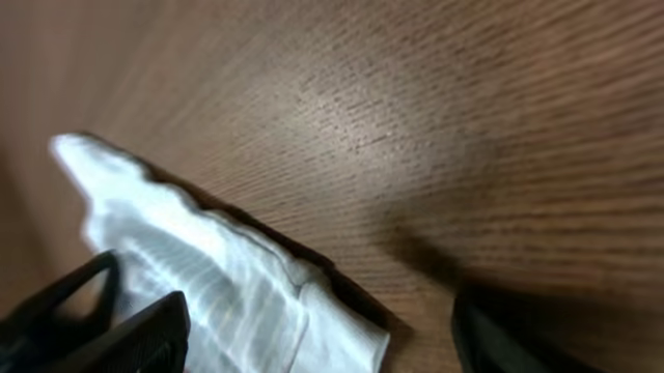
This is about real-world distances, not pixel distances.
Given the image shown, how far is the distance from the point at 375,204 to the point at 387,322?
44 millimetres

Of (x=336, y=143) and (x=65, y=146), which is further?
(x=65, y=146)

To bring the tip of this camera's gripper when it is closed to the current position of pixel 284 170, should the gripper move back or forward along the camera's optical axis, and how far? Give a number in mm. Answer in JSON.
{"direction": "forward", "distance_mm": 32}

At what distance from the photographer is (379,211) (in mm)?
105

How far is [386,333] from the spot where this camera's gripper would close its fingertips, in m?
0.04

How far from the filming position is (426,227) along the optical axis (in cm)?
9.6

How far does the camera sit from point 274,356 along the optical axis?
0.16 meters

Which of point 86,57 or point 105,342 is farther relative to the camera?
point 86,57

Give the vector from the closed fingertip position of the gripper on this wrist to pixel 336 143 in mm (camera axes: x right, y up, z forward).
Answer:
(3, 48, 13)

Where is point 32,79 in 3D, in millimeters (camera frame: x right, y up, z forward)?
(-280, 100, 315)

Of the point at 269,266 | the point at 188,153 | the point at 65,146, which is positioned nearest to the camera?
the point at 269,266

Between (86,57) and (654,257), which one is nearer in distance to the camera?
(654,257)

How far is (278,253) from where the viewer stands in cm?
14.2

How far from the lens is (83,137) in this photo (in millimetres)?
268

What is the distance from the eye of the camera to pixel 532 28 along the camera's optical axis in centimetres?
6.7

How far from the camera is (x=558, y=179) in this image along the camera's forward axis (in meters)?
0.07

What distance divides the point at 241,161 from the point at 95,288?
25.1 cm

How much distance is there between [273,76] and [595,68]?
0.292 feet

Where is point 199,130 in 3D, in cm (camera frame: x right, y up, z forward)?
(-6.0, 2.6, 15.6)

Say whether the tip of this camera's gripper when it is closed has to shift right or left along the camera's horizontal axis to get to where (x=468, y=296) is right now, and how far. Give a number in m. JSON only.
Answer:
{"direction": "right", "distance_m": 0.038}

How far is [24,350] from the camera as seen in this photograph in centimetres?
22.7

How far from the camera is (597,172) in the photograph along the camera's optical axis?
0.07 m

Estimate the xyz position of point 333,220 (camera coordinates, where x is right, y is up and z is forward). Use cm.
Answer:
(0.2, -1.2, 11.9)

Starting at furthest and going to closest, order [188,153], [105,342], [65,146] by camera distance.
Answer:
[65,146]
[188,153]
[105,342]

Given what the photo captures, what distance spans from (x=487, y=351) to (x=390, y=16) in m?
0.08

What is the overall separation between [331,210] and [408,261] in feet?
0.10

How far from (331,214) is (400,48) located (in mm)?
59
